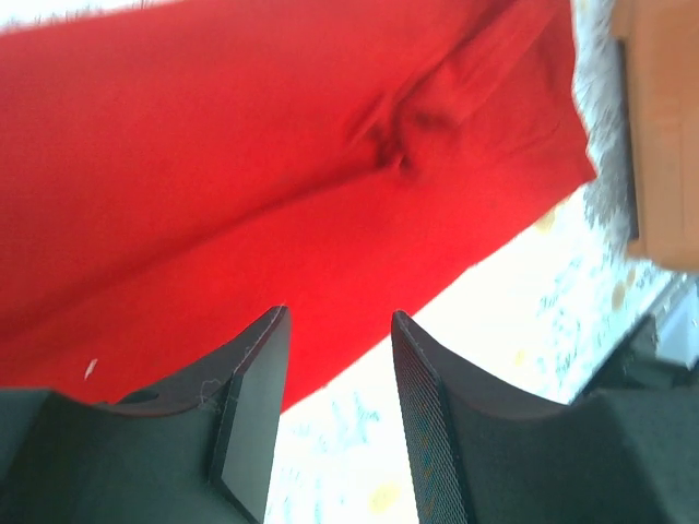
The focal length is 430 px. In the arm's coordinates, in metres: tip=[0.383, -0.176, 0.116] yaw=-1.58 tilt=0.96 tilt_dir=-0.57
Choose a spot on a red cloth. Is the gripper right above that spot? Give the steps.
Red cloth: at (216, 161)
Where the gripper would land: (228, 284)
Error right in the image ~ -0.006 m
Error up in the image ~ 0.063 m
Image right, in the arm's axes = (cos(yaw), sin(yaw)) = (cos(-1.58), sin(-1.58)) = (-0.009, -1.000)
Image up, in the arm's axes = (-sin(yaw), cos(yaw)) = (1.000, -0.009)
Move = error right * image right + error up * image up = -0.006 * (-0.009, -1.000) + 0.063 * (1.000, -0.009) = (0.063, 0.005) m
Goal = tip + move = (0.383, -0.176) + (0.063, 0.005) = (0.446, -0.171) m
Length of the move = sqrt(0.063**2 + 0.005**2) = 0.063 m
Lined up (within 0.02 m)? 0.063 >= 0.02, so no
